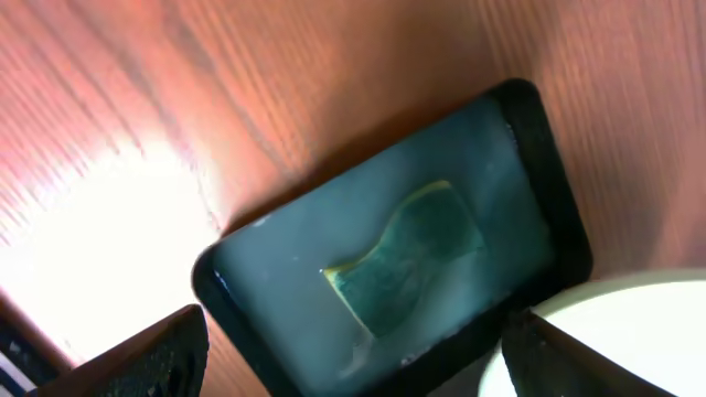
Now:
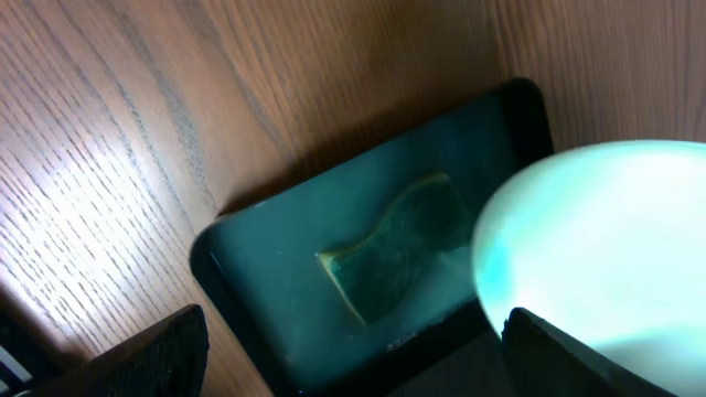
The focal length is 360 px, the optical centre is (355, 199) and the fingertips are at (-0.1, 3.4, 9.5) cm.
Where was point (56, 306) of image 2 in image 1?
[64, 328]
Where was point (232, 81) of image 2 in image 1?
[227, 105]
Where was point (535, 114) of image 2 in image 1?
[535, 113]
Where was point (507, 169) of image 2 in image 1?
[513, 172]
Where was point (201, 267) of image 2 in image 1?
[205, 287]
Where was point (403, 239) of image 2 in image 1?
[407, 249]
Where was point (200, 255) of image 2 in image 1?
[204, 274]
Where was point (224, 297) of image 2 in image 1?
[230, 317]
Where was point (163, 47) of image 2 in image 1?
[161, 79]
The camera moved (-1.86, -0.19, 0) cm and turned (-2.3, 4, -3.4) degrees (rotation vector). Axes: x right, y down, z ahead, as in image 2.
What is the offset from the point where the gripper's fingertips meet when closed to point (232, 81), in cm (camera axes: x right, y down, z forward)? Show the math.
Same point in image 1: (227, 105)
Lens distortion: small
Without the rotation = (227, 105) rotated by (2.3, -4, 3.4) degrees = (203, 78)
Parallax in x = 203 − 232 = -29 px
Pixels from centre = 203 − 355 = -152 px
Depth = (focal length × move right − pixels from centre × move ahead) ÷ parallax = (360 × (-1.86) − (-152) × 0) ÷ (-29) = (-669.6 − 0) ÷ (-29) = -669.6 ÷ (-29) = 23.1 cm
Right of the camera ≈ -8.0 cm
Down from the camera ≈ -7.7 cm
From the fingertips = (right, down, depth) − fingertips = (-8.0, -7.7, 23.1) − (-0.1, 3.4, 9.5) = (-7.9, -11.1, 13.6) cm
Between the fingers? no
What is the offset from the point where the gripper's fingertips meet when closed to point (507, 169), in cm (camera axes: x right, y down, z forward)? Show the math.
Same point in image 1: (513, 172)
Lens distortion: small
Without the rotation = (513, 172) rotated by (2.3, -4, 3.4) degrees = (486, 167)
Parallax in x = 486 − 507 = -21 px
Pixels from centre = 486 − 355 = 131 px
Depth = (focal length × move right − pixels from centre × move ahead) ÷ parallax = (360 × (-1.86) − 131 × 0) ÷ (-21) = (-669.6 − 0) ÷ (-21) = -669.6 ÷ (-21) = 31.9 cm
Right of the camera = (x − centre x) × depth ÷ focal length = (507 − 355) × 31.9 ÷ 360 = 13.5 cm
Down from the camera = (y − centre y) × depth ÷ focal length = (169 − 199) × 31.9 ÷ 360 = -2.7 cm
From the fingertips = (right, down, depth) − fingertips = (13.5, -2.7, 31.9) − (-0.1, 3.4, 9.5) = (13.6, -6.1, 22.4) cm
Between the fingers? no
